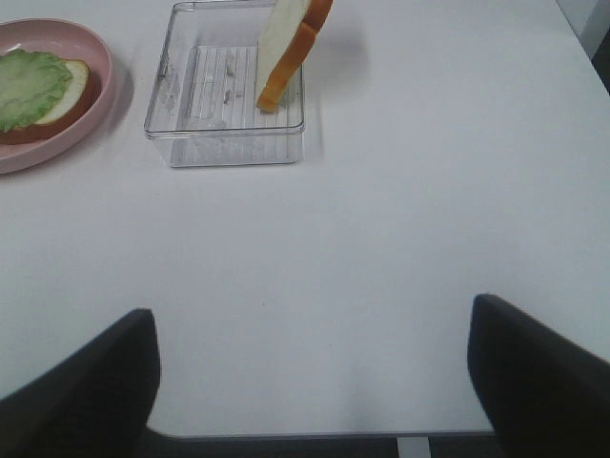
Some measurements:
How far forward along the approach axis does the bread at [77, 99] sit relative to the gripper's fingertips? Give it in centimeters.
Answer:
36.1 centimeters.
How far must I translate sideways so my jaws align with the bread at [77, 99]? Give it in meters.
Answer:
Left 0.205 meters.
